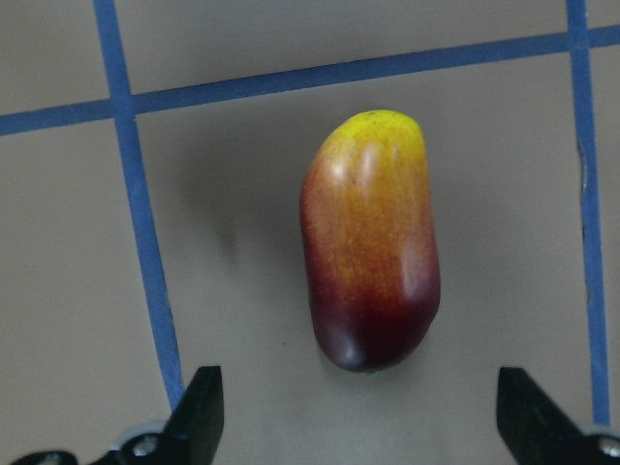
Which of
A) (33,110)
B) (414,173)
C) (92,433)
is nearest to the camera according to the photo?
(414,173)

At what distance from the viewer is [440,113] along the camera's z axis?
0.240 metres

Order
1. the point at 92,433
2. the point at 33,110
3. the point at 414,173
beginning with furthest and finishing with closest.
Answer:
the point at 92,433 → the point at 33,110 → the point at 414,173

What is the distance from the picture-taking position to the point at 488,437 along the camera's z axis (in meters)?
0.261

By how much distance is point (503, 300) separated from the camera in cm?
25.3

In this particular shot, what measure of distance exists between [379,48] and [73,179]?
175 mm

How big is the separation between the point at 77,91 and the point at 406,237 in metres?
0.182

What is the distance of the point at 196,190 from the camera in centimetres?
24.2

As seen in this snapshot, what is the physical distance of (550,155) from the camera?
0.245m

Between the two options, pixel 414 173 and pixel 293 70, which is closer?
pixel 414 173

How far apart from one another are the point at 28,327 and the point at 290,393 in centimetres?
14.7

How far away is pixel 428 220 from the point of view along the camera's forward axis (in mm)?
216

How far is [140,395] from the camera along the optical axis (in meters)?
0.250

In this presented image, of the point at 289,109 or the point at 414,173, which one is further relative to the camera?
the point at 289,109

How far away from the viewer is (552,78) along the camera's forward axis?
240 millimetres

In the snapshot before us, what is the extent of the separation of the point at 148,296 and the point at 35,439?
10.4cm

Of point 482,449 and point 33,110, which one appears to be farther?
point 482,449

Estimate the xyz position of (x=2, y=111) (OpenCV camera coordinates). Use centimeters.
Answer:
(-15.9, -6.3, 22.9)

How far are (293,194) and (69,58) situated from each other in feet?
0.437

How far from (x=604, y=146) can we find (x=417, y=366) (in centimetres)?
15.9

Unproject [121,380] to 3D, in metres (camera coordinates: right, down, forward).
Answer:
(-0.106, 0.081, 0.249)

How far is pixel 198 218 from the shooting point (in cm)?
24.3

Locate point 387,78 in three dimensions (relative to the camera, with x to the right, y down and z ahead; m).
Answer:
(0.039, -0.082, 0.237)
